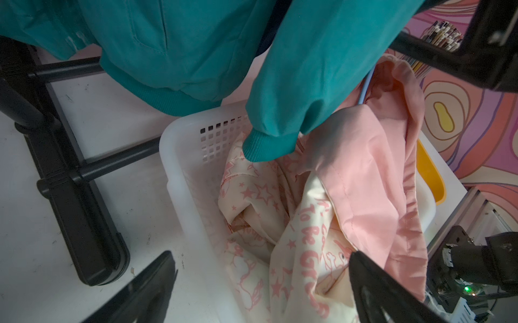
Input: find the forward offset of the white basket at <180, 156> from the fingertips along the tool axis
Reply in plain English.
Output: To be level with the white basket at <180, 156>, the gripper must still advance 4.6 inches.
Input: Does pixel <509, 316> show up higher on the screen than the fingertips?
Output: No.
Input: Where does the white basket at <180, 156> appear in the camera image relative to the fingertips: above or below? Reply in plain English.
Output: The white basket at <180, 156> appears above the fingertips in the camera image.
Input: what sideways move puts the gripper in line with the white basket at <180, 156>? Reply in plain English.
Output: I need to move sideways to line up with the white basket at <180, 156>, and the move is 3.5 inches left.
